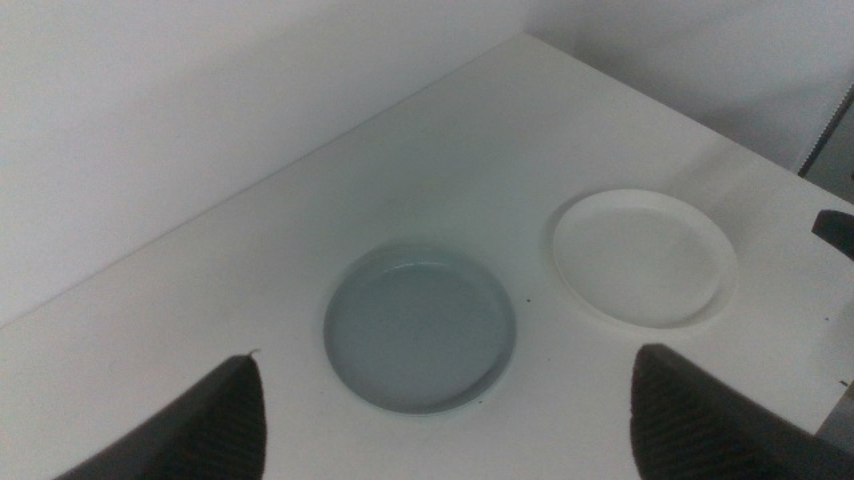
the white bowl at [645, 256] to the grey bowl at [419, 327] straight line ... 25 centimetres
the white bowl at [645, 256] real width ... 18 centimetres
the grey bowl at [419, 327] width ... 19 centimetres
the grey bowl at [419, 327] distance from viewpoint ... 60 centimetres
